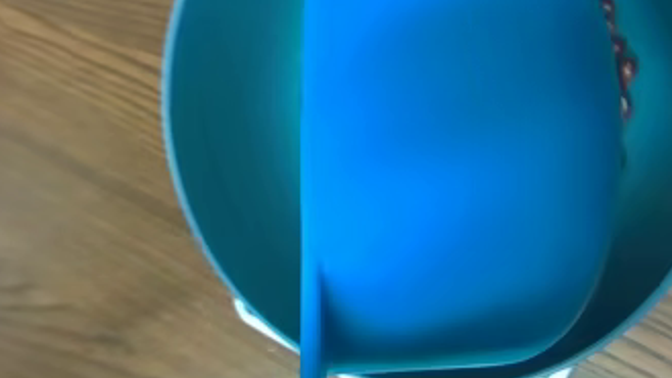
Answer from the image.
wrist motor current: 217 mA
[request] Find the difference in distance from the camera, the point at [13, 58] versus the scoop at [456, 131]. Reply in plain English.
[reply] That's about 29.6 centimetres.
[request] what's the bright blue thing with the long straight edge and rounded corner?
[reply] it's a plastic-looking scoop.
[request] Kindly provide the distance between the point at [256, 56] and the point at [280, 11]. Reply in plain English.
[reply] approx 1.8 centimetres
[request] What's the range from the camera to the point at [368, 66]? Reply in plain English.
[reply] 9.5 centimetres or so.
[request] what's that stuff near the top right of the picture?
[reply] it's a cluster of small, shiny, dark red pieces that look a bit like beans.
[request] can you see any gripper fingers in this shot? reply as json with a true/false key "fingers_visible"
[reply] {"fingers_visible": false}
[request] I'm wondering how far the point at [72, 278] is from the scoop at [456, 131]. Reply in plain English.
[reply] Around 35.4 centimetres.
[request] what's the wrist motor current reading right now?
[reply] 217 mA
